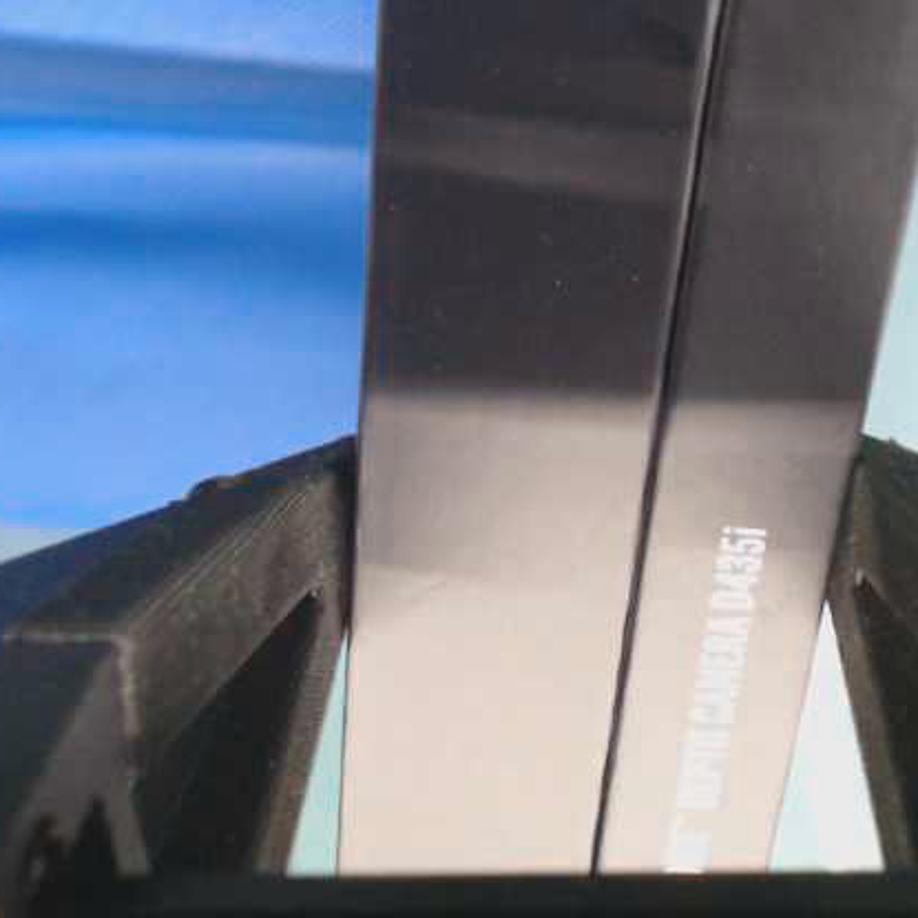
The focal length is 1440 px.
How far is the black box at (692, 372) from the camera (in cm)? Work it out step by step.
Real span ≈ 4.7 cm
Edges: (365, 356), (870, 381)
Span in pixels = sqrt((870 - 365)^2 + (381 - 356)^2) = 506 px
Depth = focal length * real span / span in pixels = 1440 * 4.7 / 506 = 13.4 cm
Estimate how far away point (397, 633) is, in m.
0.15
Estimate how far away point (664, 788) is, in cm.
16.0
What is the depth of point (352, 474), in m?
0.15
